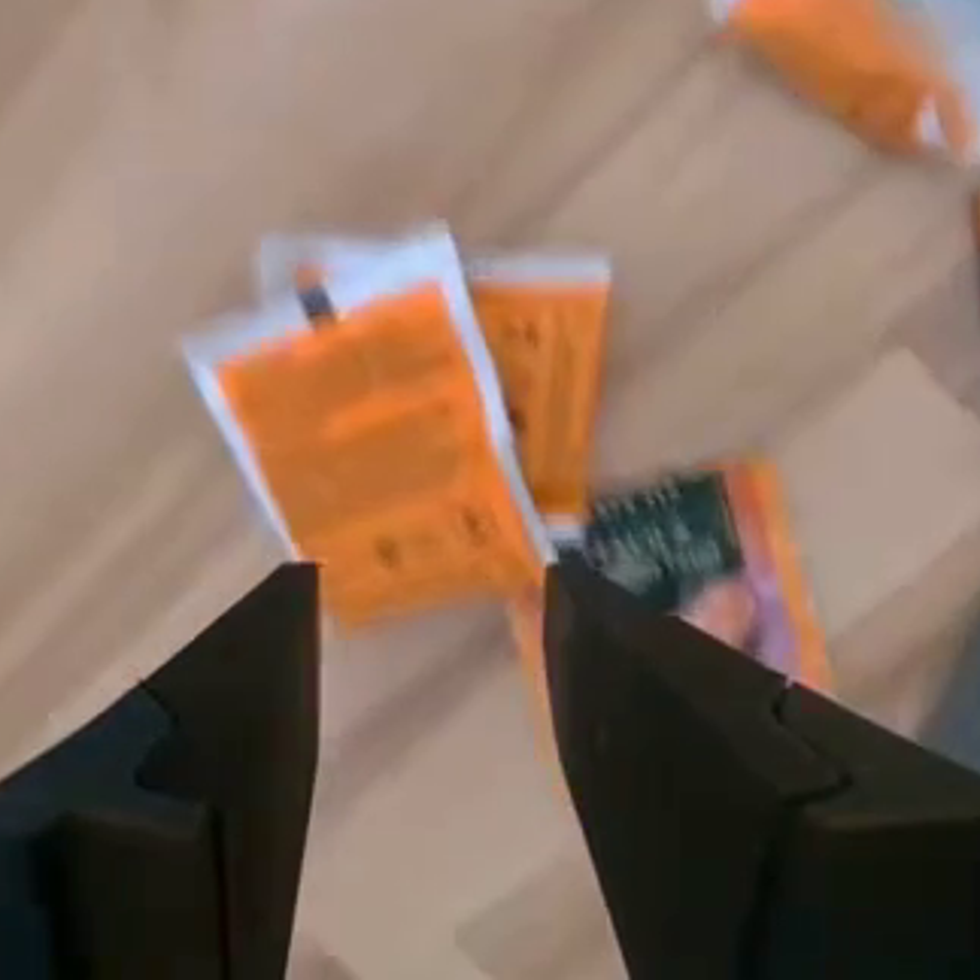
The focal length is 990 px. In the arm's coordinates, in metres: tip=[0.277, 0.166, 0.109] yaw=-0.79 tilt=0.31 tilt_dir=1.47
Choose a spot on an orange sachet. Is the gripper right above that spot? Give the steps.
Orange sachet: at (377, 459)
Where the gripper would land: (495, 475)
Gap right in the image ≈ -0.025 m
Gap up in the image ≈ 0.003 m
Image right, in the arm's axes = (cos(yaw), sin(yaw)) = (cos(-0.79), sin(-0.79)) = (0.704, -0.710)
Image up, in the arm's axes = (-sin(yaw), cos(yaw)) = (0.710, 0.704)
Move = gap right * image right + gap up * image up = -0.025 * (0.704, -0.710) + 0.003 * (0.710, 0.704) = (-0.015, 0.020) m
Goal = tip + move = (0.277, 0.166) + (-0.015, 0.020) = (0.262, 0.186) m
Distance to move = sqrt((-0.015)^2 + 0.020^2) = 0.025 m
Lined up (within 0.02 m)? 0.025 >= 0.02, so no
